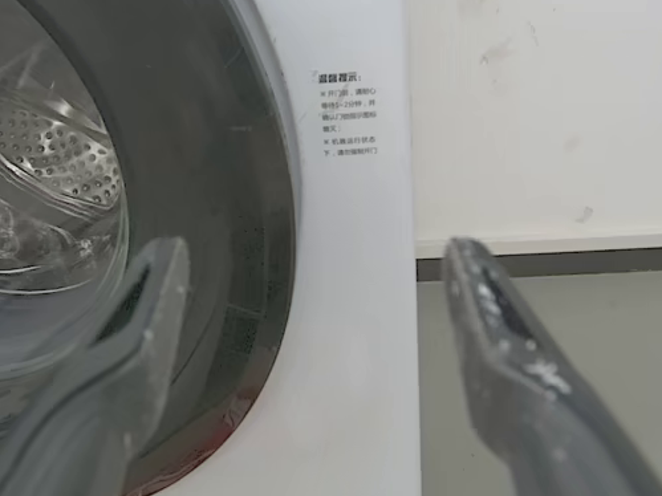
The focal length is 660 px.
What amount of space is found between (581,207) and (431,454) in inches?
18.10

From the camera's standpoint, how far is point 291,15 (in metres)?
0.329

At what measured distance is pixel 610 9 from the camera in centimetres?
85.2

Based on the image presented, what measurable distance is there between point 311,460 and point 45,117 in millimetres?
308

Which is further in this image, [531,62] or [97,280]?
[531,62]

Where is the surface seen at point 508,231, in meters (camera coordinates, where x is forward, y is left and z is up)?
(1.048, -0.280, 0.027)

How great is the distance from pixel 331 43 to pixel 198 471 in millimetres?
345

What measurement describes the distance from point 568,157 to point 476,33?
232mm

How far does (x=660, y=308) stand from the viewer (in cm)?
97.8

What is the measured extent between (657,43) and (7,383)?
2.824 feet

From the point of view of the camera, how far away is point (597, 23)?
2.834ft

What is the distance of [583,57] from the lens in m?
0.891

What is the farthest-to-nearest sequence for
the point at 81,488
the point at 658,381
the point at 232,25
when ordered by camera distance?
1. the point at 658,381
2. the point at 232,25
3. the point at 81,488

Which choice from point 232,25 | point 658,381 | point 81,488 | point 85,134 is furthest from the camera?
point 658,381

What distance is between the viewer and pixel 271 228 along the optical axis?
0.334 m

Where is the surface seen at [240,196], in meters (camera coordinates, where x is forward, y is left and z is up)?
(0.328, 0.046, 0.026)

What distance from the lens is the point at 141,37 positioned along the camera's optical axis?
29.7 centimetres

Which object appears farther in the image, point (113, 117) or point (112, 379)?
point (113, 117)

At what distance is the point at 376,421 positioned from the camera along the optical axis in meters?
0.472

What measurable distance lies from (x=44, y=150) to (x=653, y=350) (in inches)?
32.06

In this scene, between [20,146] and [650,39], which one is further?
[650,39]

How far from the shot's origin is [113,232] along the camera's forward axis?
0.423 m

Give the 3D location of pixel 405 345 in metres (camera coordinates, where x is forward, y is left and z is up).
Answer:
(0.435, -0.048, -0.064)
